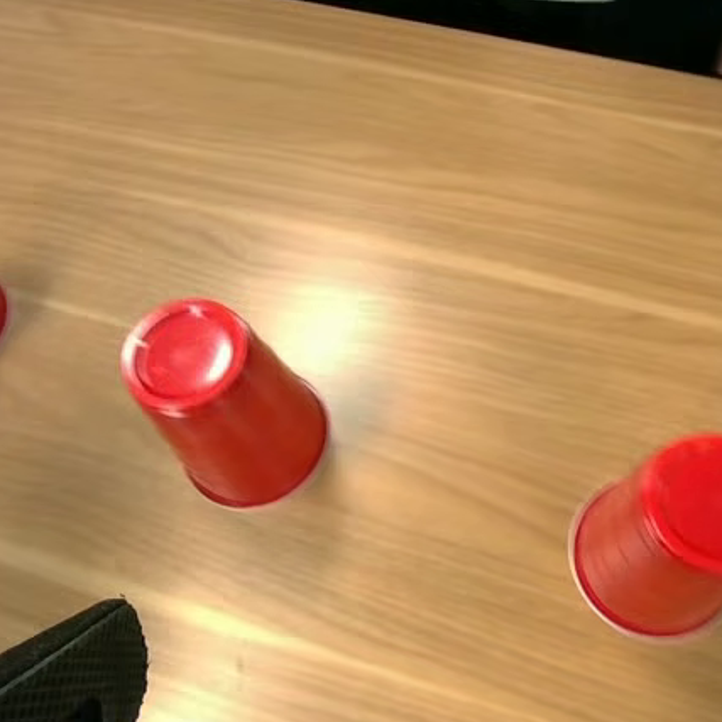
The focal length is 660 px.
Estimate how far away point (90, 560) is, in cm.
39.1
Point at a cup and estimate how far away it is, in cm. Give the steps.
Location: (242, 423)
Endpoints: (166, 440), (280, 362)
Size in the image = √((280 - 166)² + (440 - 362)²) = 138 px
Actual size ≈ 7.0 cm
Depth = focal length · actual size / size in the image = 660 · 7.0 / 138 = 33.5 cm
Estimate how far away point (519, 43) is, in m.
0.561
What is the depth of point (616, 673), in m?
0.357
